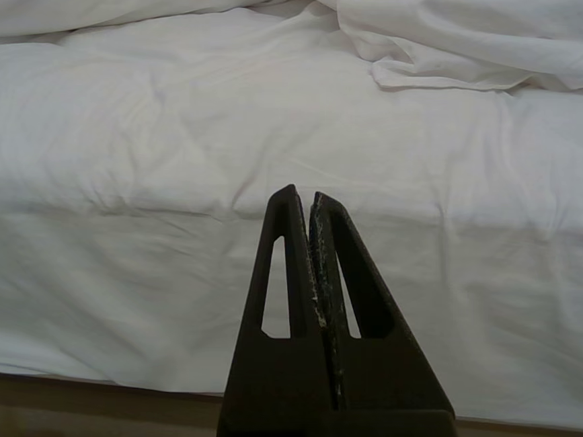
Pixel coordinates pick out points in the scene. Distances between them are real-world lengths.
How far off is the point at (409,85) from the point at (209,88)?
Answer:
160 millimeters.
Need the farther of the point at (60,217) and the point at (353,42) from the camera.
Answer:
The point at (353,42).
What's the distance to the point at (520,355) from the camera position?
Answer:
357 millimeters.
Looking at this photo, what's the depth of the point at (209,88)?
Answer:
353 millimeters.
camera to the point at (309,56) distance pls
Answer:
403 millimeters.
